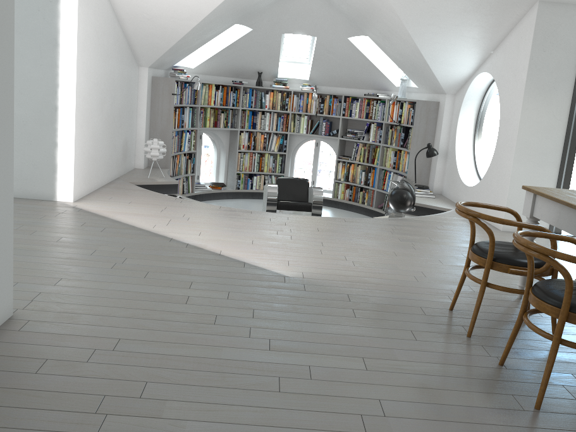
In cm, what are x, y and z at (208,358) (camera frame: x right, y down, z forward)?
(-38, 69, 273)

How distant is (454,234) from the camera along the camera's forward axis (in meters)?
5.87

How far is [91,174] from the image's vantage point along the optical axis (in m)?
6.21

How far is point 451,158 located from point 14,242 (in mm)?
5980

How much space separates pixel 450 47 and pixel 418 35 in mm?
498

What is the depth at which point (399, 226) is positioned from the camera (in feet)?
19.7

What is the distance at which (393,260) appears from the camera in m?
4.71

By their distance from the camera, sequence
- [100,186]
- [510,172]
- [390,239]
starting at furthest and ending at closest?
[100,186] → [510,172] → [390,239]

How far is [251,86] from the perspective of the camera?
32.3 ft

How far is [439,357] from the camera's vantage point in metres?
2.98

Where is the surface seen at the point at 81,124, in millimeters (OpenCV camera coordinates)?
(-2135, -946, 5713)

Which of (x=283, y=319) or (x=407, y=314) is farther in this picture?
(x=407, y=314)

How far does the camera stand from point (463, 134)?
798 cm

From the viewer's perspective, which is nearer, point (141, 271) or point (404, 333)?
point (404, 333)

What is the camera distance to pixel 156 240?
464 centimetres

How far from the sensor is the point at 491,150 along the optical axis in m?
20.7

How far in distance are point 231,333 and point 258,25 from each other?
666cm

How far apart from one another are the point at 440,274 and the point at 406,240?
1016 mm

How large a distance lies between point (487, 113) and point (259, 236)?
26.5 meters

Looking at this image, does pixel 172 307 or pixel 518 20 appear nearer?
pixel 172 307

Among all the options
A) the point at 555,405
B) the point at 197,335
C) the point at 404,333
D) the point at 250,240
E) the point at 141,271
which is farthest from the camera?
the point at 250,240

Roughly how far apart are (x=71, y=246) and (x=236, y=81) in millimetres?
6193

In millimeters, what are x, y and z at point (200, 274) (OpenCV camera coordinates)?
(-612, 404, 3909)
